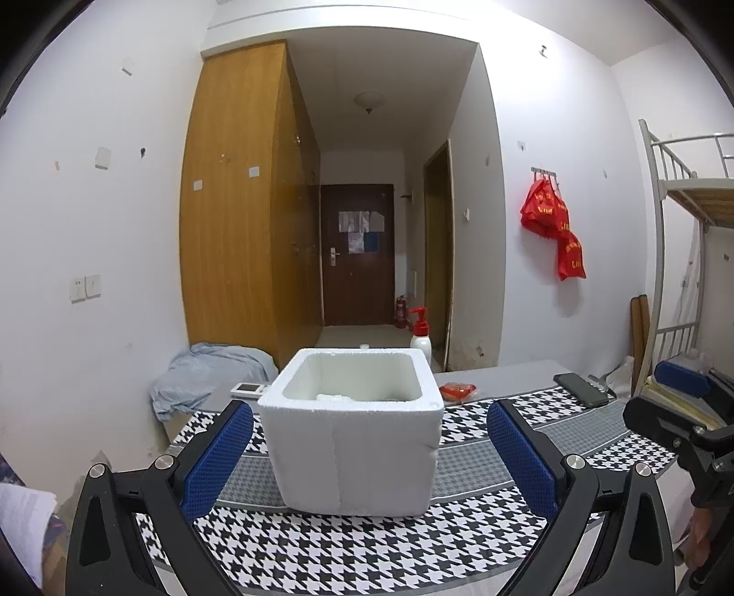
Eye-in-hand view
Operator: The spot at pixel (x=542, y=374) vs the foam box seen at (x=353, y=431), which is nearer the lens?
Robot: the foam box seen at (x=353, y=431)
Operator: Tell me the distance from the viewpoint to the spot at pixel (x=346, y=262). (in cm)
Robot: 394 centimetres
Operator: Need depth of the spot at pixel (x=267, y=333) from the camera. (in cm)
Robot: 150 centimetres
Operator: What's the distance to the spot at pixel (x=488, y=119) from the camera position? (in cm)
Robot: 129 centimetres
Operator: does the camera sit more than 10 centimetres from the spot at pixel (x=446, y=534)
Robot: yes
